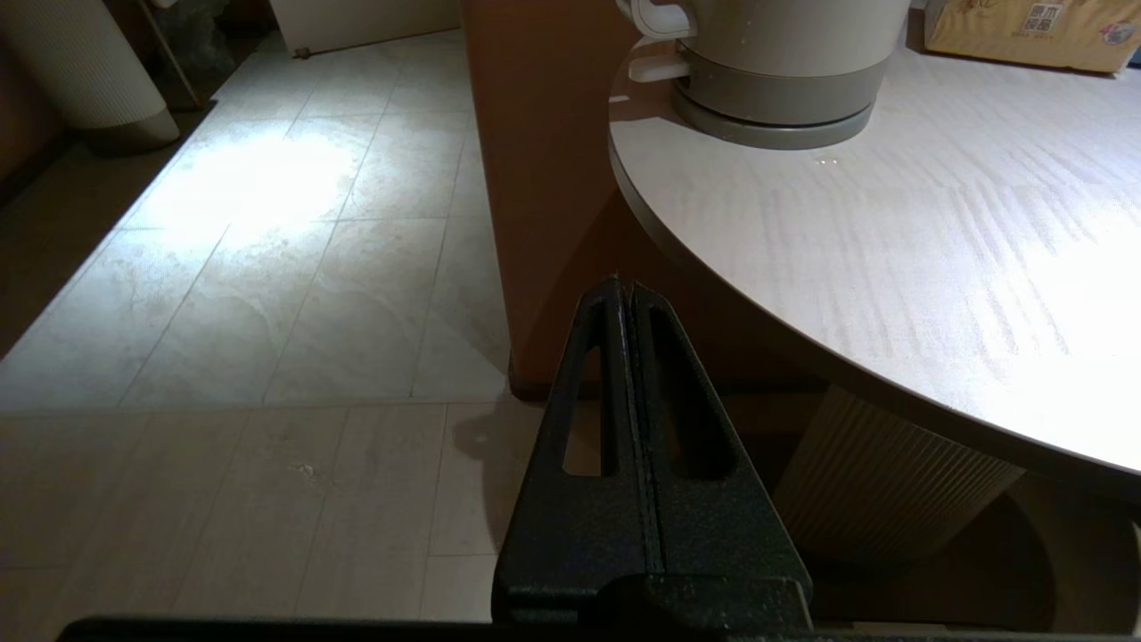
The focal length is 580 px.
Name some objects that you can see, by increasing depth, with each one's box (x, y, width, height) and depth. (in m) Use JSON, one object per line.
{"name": "beige electric kettle", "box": [617, 0, 293, 148], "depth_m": 0.345}
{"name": "white cylindrical bin", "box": [0, 0, 179, 155], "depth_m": 1.443}

